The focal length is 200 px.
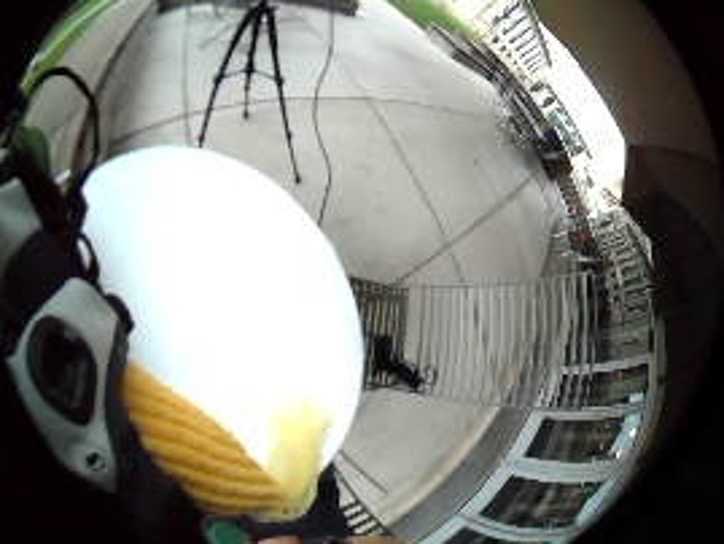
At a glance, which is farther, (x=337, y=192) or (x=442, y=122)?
(x=442, y=122)

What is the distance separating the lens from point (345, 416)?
33.7 cm

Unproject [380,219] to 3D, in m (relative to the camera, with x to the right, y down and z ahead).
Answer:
(0.117, -0.320, 1.214)

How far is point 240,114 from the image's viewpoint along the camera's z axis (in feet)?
3.120

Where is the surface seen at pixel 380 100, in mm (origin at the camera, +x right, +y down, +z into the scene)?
(177, -1435, 1370)

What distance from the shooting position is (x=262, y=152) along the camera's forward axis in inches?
38.92

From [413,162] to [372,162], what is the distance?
34.5 cm

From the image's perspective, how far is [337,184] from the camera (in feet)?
3.750

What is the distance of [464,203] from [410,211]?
60.0cm

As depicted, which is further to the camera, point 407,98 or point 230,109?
point 407,98

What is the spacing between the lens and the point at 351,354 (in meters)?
0.354

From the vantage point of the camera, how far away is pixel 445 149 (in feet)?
5.071

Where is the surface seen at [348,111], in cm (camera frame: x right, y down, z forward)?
(-8.6, -118.4, 124.1)

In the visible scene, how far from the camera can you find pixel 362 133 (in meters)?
1.255

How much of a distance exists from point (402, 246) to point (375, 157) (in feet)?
2.098

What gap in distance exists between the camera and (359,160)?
3.994 feet

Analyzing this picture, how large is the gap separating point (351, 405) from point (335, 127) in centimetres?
150.2

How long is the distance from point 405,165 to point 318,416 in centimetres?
150.5

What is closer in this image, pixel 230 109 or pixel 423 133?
pixel 230 109

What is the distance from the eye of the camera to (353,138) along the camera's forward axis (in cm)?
122.5

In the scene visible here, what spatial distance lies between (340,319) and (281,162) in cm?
106.6
